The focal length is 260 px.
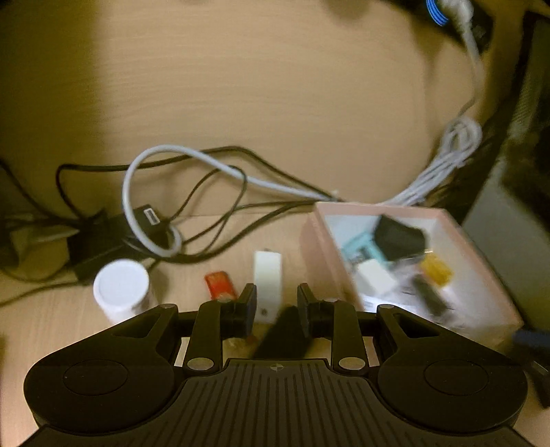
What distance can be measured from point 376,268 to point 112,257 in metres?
0.280

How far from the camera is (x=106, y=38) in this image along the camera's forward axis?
0.504 feet

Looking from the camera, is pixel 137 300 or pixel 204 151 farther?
pixel 204 151

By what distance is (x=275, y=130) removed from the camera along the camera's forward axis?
0.271m

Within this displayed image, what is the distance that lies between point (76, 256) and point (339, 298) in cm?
25.9

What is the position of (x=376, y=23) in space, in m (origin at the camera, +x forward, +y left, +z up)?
(0.202, -0.112, 0.226)

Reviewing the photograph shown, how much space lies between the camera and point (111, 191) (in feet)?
0.858

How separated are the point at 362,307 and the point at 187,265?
0.593 ft

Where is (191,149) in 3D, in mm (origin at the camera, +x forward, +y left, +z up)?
(248, 86, 79)

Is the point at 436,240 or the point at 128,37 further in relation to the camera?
the point at 436,240

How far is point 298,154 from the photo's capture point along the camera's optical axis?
297mm

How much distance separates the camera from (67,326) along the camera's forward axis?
0.574ft

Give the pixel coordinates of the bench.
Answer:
[51, 330]

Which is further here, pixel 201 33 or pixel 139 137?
pixel 139 137

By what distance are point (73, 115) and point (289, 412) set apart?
0.305 m

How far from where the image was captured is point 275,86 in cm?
23.7

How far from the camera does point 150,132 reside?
0.769 feet

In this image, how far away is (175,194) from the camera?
0.291 metres
